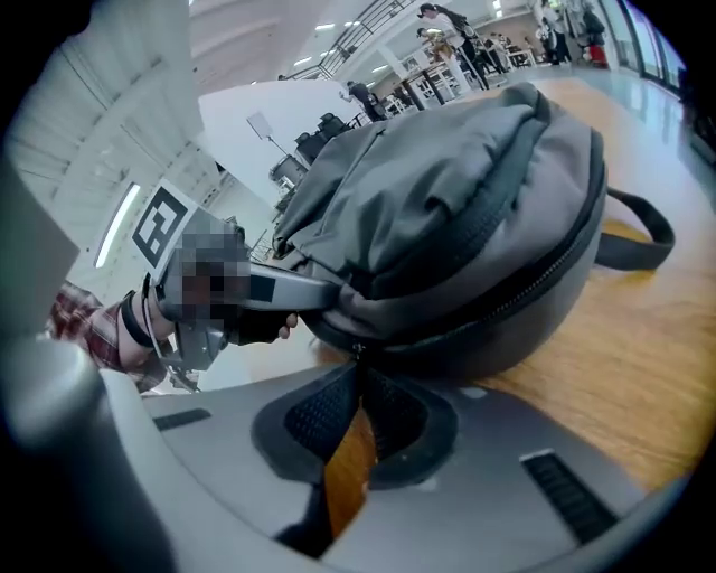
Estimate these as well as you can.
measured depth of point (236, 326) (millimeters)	136
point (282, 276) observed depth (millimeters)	124
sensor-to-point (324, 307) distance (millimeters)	148
